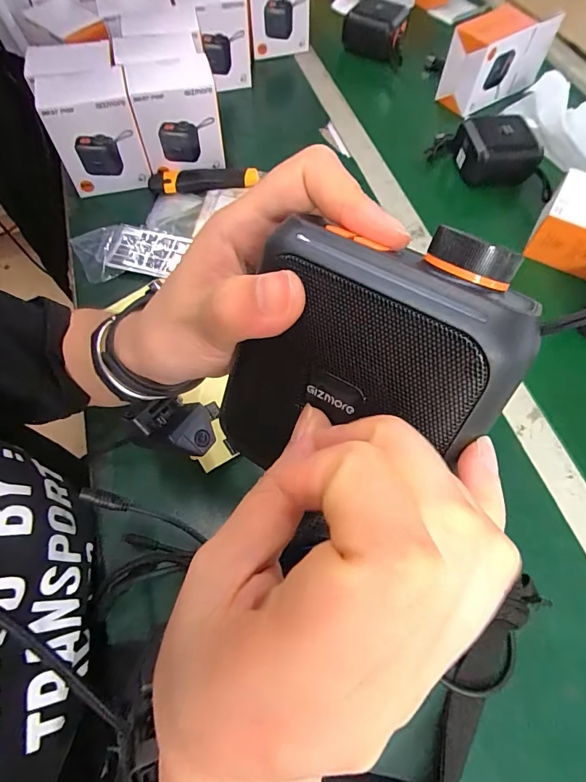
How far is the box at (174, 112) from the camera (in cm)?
52.7
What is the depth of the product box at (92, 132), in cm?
51.8
